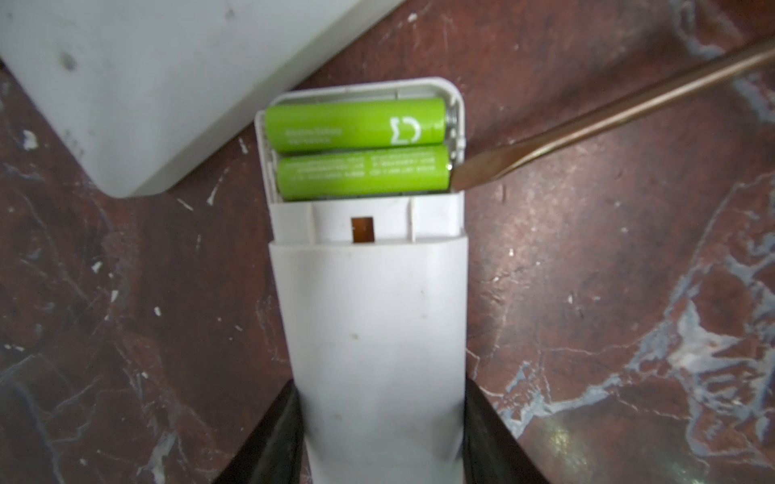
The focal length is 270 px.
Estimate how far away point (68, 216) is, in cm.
9.5
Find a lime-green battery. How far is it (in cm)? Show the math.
Position in the image: (394, 170)
Edge pixels: (276, 179), (450, 166)
Span in pixels = √((450 − 276)² + (179 − 166)²) = 174 px
Real span ≈ 4.3 cm
Distance from the camera = focal length × real span ÷ span in pixels = 270 × 4.3 ÷ 174 = 6.7 cm
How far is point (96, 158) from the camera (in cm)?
7.0
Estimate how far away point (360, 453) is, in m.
0.085
